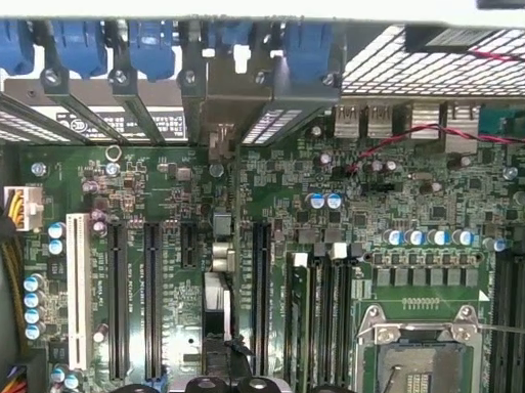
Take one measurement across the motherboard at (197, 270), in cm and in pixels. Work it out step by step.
Physical size: about 27.3 cm
Edge pixels: (25, 261), (494, 288)
Size in the image = sqrt((494 - 25)^2 + (288 - 261)^2) = 470 px
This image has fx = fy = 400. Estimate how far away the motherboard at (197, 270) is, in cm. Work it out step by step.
Depth = focal length * physical size / size in the image = 400 * 27.3 / 470 = 23.2 cm
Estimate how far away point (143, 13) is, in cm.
7.7
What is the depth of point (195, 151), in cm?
22.8
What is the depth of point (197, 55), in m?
0.115
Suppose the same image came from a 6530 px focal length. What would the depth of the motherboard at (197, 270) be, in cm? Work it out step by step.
Depth = focal length * physical size / size in the image = 6530 * 27.3 / 470 = 379.3 cm
